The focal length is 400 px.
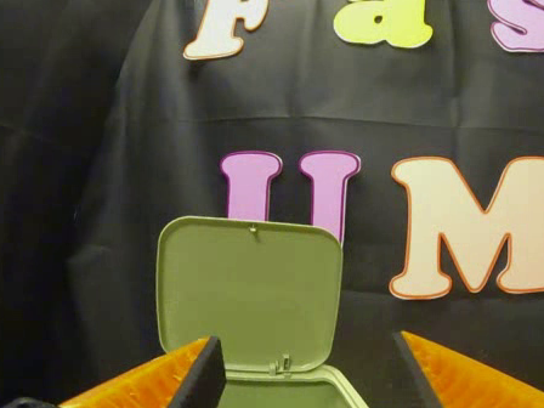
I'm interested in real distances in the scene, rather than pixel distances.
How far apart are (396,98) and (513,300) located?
1.645 ft

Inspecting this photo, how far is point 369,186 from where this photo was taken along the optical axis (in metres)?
0.70

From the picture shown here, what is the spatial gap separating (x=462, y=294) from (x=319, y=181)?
361 millimetres

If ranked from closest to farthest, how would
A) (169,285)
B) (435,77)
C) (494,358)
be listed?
(169,285) → (494,358) → (435,77)

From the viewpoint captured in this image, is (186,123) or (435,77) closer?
(435,77)

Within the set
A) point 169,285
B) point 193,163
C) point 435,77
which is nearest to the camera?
point 169,285

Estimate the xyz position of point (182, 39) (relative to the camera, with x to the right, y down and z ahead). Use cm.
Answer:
(-24.3, -47.4, 90.4)

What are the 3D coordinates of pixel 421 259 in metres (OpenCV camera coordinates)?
(0.266, 0.118, 0.656)

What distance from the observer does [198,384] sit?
0.409 ft

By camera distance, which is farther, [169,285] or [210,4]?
[210,4]

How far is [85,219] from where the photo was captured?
2.705ft

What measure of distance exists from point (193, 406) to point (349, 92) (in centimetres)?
73.8

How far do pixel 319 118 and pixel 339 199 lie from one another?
19.2cm

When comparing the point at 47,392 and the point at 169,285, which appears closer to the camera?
the point at 169,285

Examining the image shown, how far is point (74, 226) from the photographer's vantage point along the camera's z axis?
804 millimetres

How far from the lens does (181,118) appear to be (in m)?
0.86

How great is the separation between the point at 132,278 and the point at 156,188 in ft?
0.79

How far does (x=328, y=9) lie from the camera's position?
31.49 inches

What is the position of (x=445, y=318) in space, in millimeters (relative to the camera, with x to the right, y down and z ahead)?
(309, 248, 636)

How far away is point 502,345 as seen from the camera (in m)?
0.59

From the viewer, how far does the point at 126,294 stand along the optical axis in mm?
834

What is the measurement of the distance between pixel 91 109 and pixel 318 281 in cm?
70.5

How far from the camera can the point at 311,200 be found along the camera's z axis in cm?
73.9
